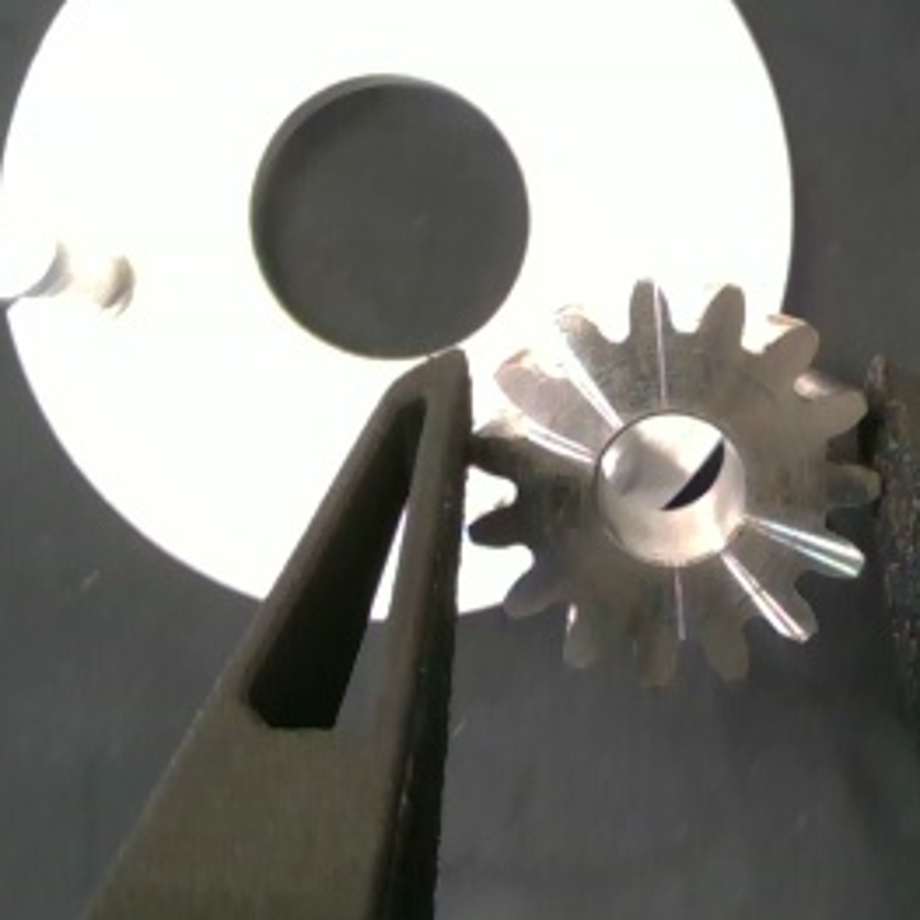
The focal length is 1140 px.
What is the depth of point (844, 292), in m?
0.200
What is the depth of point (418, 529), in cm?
9.3
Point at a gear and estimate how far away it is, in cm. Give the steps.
Pixel: (659, 442)
Endpoints: (492, 470), (872, 500)
Apparent size = sqrt((872 - 492)^2 + (500 - 470)^2) = 381 px
Actual size: about 3.8 cm
Depth = focal length * actual size / apparent size = 1140 * 3.8 / 381 = 11.4 cm
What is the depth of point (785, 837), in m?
0.201
